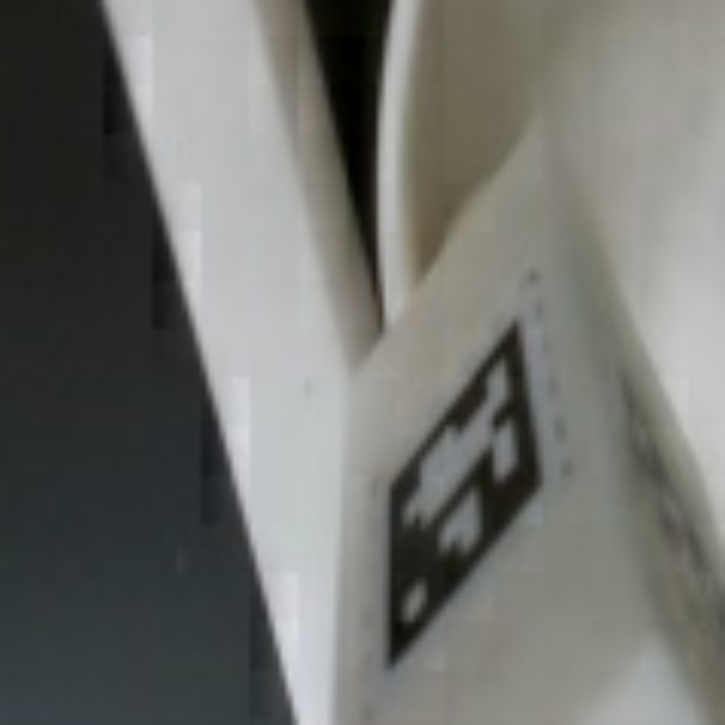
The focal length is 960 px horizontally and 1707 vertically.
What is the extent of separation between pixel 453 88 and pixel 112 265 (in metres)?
0.07

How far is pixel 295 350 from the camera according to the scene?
5.75 inches

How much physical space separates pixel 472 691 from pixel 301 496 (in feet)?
0.22

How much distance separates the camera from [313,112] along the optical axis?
0.16 m

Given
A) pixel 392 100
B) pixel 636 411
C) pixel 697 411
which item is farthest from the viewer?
pixel 697 411

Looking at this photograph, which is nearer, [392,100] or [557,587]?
[557,587]

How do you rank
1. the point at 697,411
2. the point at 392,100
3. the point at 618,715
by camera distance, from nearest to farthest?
1. the point at 618,715
2. the point at 392,100
3. the point at 697,411

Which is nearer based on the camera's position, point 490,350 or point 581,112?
point 490,350

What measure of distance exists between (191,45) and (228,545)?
0.06 metres

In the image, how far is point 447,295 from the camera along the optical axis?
0.12 meters

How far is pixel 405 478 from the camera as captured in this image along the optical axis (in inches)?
4.45

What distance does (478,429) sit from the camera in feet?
0.34

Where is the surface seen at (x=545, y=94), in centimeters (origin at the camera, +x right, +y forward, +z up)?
(3.0, 15.6, 2.5)

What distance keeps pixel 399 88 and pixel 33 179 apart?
0.253ft

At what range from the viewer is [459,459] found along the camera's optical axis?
0.344ft

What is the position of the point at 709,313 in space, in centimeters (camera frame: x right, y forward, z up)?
(5.8, 15.7, 0.5)

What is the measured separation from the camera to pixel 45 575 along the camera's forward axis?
19.2 cm

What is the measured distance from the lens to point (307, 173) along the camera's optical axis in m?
0.14

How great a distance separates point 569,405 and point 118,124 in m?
0.11

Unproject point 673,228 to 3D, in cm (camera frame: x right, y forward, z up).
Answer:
(5.1, 15.6, 1.3)

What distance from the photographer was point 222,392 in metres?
0.15

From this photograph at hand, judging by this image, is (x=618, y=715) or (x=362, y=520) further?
(x=362, y=520)
